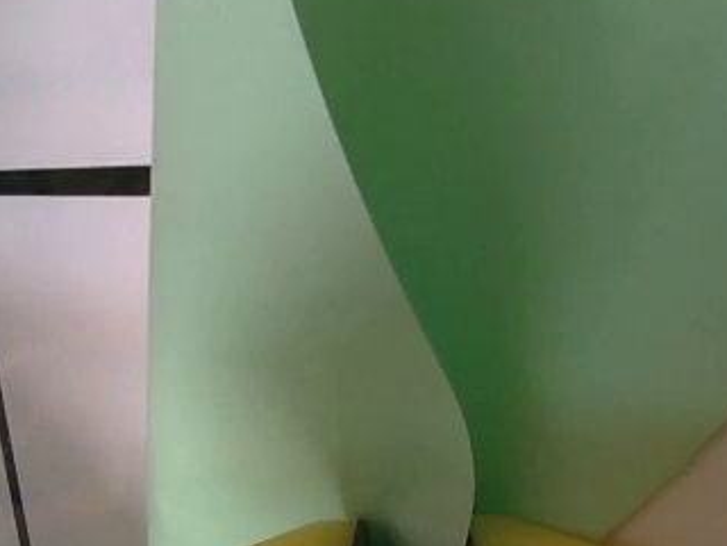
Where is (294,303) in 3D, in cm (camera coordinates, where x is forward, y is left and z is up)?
(9.5, 0.7, -0.3)

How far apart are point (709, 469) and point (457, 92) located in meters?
0.039

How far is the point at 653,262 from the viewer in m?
0.071

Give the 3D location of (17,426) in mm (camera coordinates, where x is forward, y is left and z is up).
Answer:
(155, 59, -26)

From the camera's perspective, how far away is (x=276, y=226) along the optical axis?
9.4 centimetres

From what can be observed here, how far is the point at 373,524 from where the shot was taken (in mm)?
95

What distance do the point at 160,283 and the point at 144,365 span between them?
0.066 feet

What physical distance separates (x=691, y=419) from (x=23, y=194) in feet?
0.339

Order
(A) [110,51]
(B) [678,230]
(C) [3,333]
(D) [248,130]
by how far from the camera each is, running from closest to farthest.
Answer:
(B) [678,230]
(D) [248,130]
(A) [110,51]
(C) [3,333]

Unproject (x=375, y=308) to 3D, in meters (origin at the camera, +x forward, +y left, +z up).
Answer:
(0.088, -0.001, -0.003)

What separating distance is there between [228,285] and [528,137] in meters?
0.042

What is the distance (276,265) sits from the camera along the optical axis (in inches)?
3.76

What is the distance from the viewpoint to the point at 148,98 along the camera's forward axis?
112 millimetres

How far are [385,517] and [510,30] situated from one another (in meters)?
0.051

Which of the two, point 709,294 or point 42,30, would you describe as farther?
point 42,30

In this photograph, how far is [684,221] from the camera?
6.8cm

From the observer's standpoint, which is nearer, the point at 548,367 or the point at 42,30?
the point at 548,367

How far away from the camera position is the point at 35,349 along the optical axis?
145mm

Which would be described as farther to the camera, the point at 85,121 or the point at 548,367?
the point at 85,121

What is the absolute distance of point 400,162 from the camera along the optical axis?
0.269 ft

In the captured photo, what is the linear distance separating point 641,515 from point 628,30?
1.68 inches

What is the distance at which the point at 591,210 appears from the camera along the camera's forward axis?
72mm

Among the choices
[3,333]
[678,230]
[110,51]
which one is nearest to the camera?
[678,230]
